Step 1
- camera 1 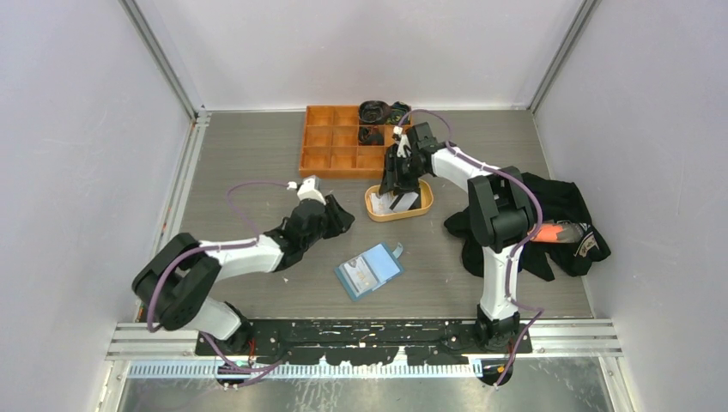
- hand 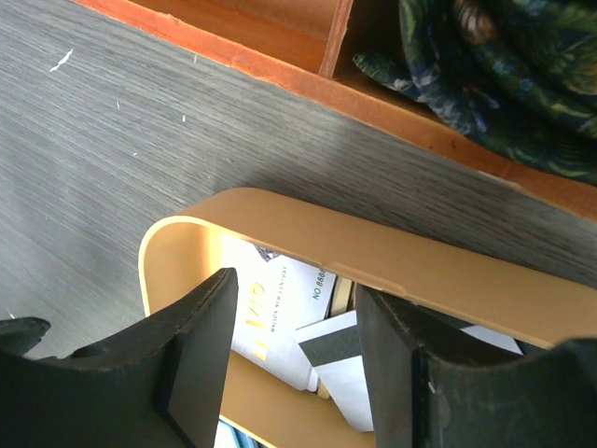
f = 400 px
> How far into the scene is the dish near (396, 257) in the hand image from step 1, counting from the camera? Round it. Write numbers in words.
thirteen centimetres
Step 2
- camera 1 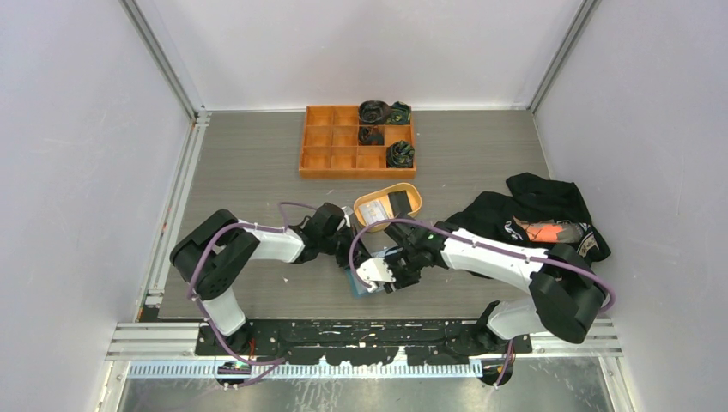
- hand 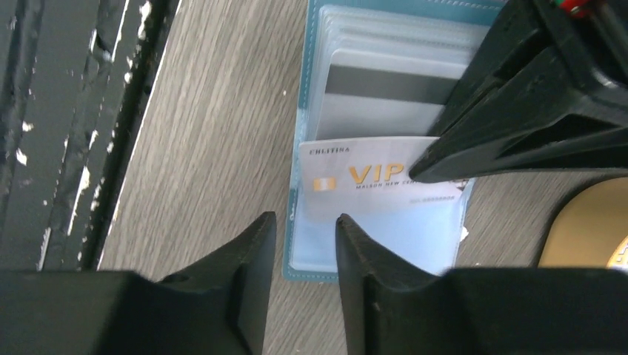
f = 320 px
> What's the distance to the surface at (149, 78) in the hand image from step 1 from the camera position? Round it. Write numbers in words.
eighteen centimetres
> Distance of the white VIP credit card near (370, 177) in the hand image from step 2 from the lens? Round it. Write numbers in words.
sixteen centimetres
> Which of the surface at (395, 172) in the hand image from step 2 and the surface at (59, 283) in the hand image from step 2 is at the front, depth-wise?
the surface at (59, 283) in the hand image from step 2
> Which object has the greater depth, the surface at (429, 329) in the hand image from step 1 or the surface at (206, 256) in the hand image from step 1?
the surface at (206, 256) in the hand image from step 1
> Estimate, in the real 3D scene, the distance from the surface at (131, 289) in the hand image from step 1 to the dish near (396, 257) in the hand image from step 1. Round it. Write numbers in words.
nineteen centimetres
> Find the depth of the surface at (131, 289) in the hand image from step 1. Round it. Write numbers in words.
twenty-six centimetres
